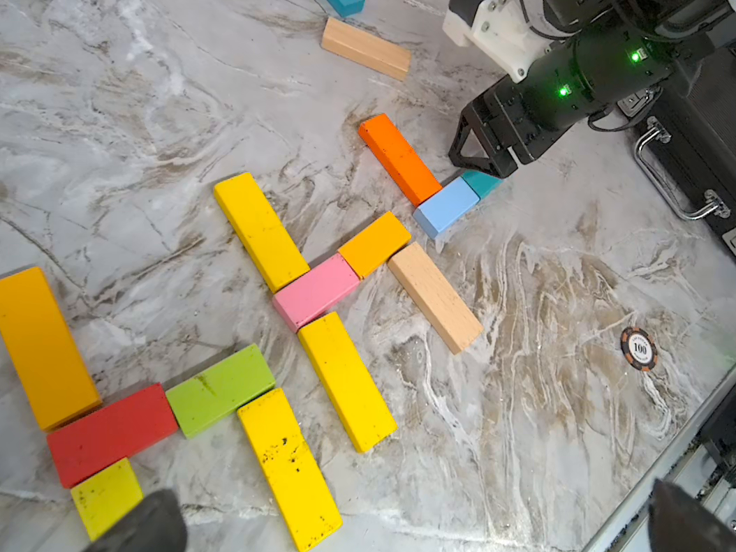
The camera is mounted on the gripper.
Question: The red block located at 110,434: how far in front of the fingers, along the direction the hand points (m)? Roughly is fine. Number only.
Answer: 0.13

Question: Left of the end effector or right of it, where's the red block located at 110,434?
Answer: left

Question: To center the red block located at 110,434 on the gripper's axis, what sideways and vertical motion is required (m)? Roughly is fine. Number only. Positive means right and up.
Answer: (-0.17, -0.12)

